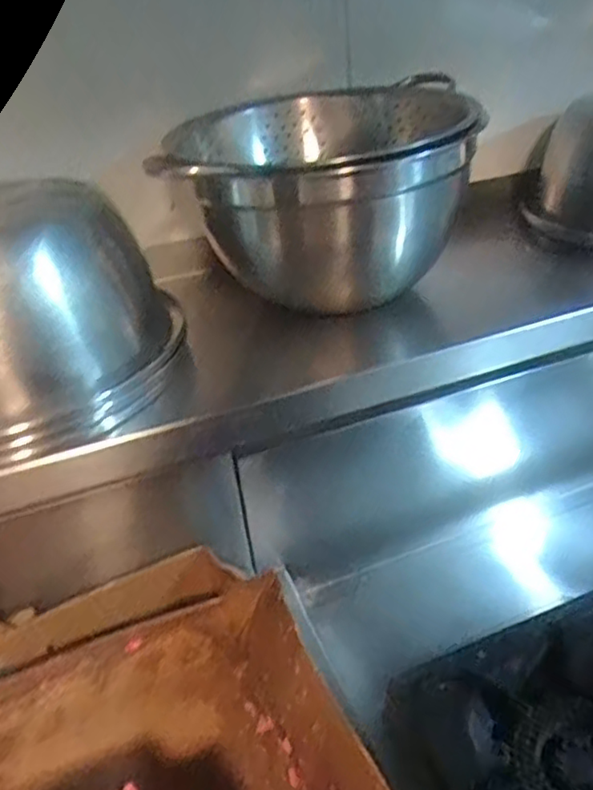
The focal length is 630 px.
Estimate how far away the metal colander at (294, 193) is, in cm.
58.5
